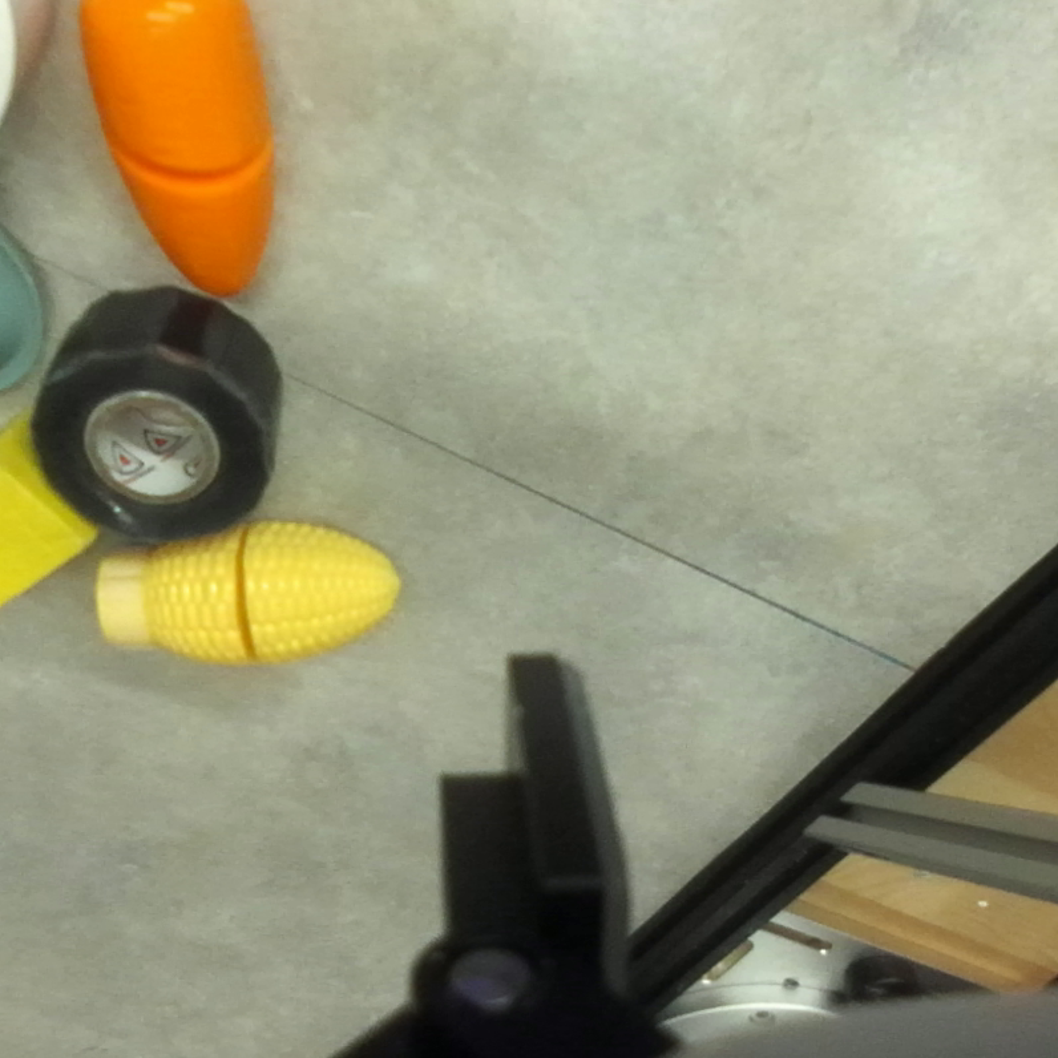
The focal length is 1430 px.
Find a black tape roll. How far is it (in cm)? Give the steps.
Location: (162, 383)
Edge pixels: (46, 376), (272, 451)
Apparent size = sqrt((272 - 46)^2 + (451 - 376)^2) = 238 px
Real size ≈ 5.3 cm
Distance = focal length * real size / apparent size = 1430 * 5.3 / 238 = 31.8 cm
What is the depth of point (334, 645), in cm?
37.6
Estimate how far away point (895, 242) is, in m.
0.327
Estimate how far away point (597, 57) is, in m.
0.300
